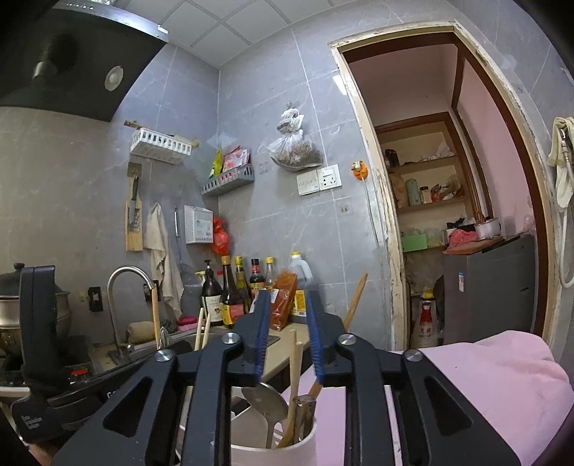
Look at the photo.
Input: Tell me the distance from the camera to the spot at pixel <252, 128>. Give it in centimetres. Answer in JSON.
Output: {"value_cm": 98.1}
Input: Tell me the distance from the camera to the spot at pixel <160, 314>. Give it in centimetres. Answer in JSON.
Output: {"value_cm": 71.0}
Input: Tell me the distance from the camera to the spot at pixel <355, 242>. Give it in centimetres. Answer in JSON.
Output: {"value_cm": 73.3}
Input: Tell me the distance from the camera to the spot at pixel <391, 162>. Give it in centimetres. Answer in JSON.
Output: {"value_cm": 179.1}
